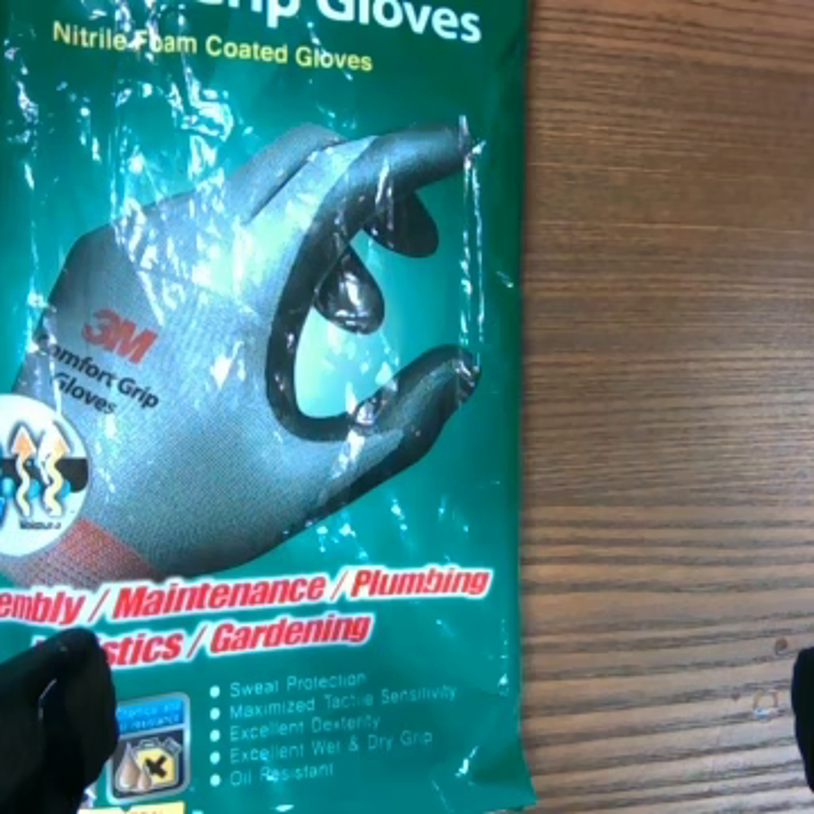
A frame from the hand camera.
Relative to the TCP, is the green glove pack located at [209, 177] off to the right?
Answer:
no
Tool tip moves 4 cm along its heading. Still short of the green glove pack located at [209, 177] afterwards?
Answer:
yes
